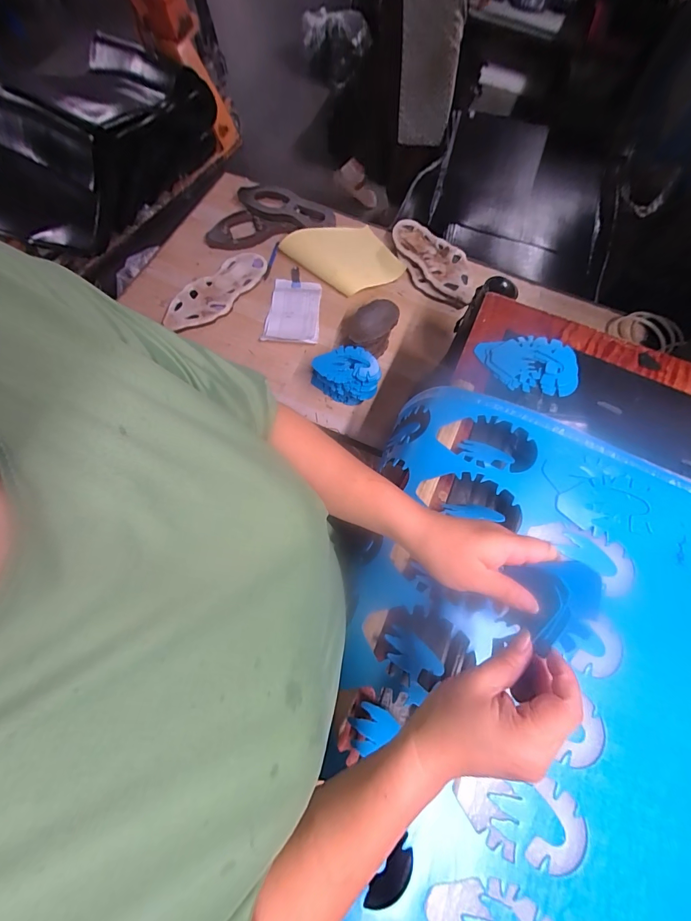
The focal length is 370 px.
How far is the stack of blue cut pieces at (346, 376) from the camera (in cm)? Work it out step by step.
Edge pixels: (311, 375), (381, 375)
True size ≈ 15.0 cm
Apparent size = 381 - 311 = 70 px
Distance from the camera = focal length × true size / apparent size = 370 × 15.0 / 70 = 79.3 cm
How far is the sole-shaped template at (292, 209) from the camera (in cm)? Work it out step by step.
Edge pixels: (237, 194), (335, 220)
True size ≈ 26.3 cm
Apparent size = √((335 - 237)² + (220 - 194)²) = 101 px
Distance from the camera = focal length × true size / apparent size = 370 × 26.3 / 101 = 96.3 cm
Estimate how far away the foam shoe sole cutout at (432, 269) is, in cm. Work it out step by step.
Edge pixels: (391, 235), (474, 289)
True size ≈ 24.8 cm
Apparent size = √((474 - 391)² + (289 - 235)²) = 99 px
Distance from the camera = focal length × true size / apparent size = 370 × 24.8 / 99 = 92.7 cm
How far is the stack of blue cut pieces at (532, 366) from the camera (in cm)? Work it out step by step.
Edge pixels: (474, 355), (578, 370)
True size ≈ 15.8 cm
Apparent size = √((578 - 474)² + (370 - 355)²) = 105 px
Distance from the camera = focal length × true size / apparent size = 370 × 15.8 / 105 = 55.7 cm
